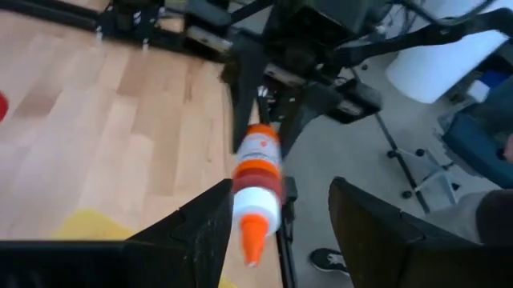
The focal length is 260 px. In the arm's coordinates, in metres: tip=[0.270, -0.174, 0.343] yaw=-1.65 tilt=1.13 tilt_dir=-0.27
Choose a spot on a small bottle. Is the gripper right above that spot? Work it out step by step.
Small bottle: at (257, 187)
Where the gripper would land: (255, 224)
Error right in the picture ≈ 0.001 m
Error up in the picture ≈ 0.023 m
Picture right, in the arm's axes = (cos(yaw), sin(yaw)) = (cos(-1.65), sin(-1.65)) = (-0.079, -0.997)
Picture up, in the arm's axes = (-sin(yaw), cos(yaw)) = (0.997, -0.079)
Move = error right × picture right + error up × picture up = 0.001 × (-0.079, -0.997) + 0.023 × (0.997, -0.079) = (0.023, -0.003) m
New position = tip + move = (0.270, -0.174) + (0.023, -0.003) = (0.293, -0.177) m
Length of the move = √(0.023² + (-0.003)²) = 0.023 m
Lined up (within 0.02 m)? 0.023 ≥ 0.02, so no
